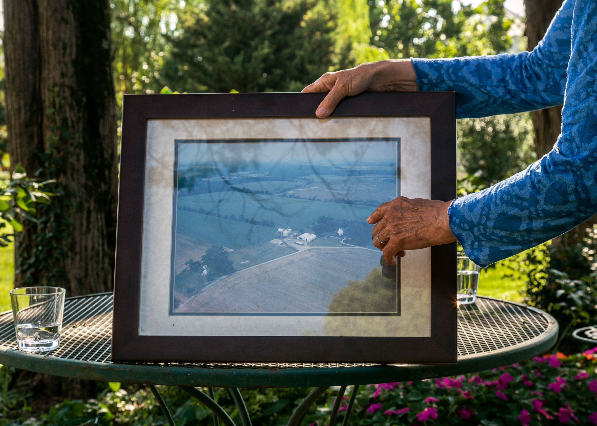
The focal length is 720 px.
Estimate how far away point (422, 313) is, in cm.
107.1
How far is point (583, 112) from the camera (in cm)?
94.1
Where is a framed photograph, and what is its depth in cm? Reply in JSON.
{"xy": [281, 230], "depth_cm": 110.8}
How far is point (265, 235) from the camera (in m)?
1.11
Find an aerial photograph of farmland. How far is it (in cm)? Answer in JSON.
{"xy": [281, 228], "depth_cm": 110.9}
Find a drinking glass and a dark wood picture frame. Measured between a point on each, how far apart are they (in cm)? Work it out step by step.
Drinking glass: pixel (37, 317), depth: about 120.7 cm
Dark wood picture frame: pixel (281, 345), depth: about 106.3 cm
Offset in the image plane: about 41.0 cm
Depth offset = 120.7 - 106.3 = 14.4 cm
Straight-line distance = sqrt(offset in the image plane^2 + depth offset^2) = sqrt(41.0^2 + 14.4^2) = 43.5 cm
